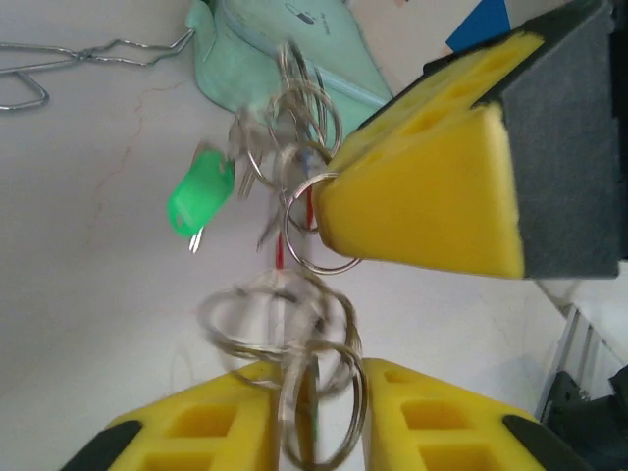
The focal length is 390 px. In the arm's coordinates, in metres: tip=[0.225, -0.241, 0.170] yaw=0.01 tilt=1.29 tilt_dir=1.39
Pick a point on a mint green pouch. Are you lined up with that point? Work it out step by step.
Mint green pouch: pixel (238, 34)
Where the gripper would land if lowered vertically: below the picture
Gap right in the picture ≈ -0.045 m
Gap up in the picture ≈ 0.344 m
Picture right, in the arm's axes = (cos(yaw), sin(yaw)) = (cos(0.01), sin(0.01)) = (1.000, 0.010)
Picture up, in the arm's axes = (-sin(yaw), cos(yaw)) = (-0.010, 1.000)
Move = gap right * picture right + gap up * picture up = -0.045 * (1.000, 0.010) + 0.344 * (-0.010, 1.000) = (-0.048, 0.344) m
Target = tip + move = (0.225, -0.241) + (-0.048, 0.344) = (0.177, 0.103) m
Length of the move = sqrt((-0.048)^2 + 0.344^2) = 0.347 m
Lined up (within 0.02 m)? 0.347 >= 0.02, so no
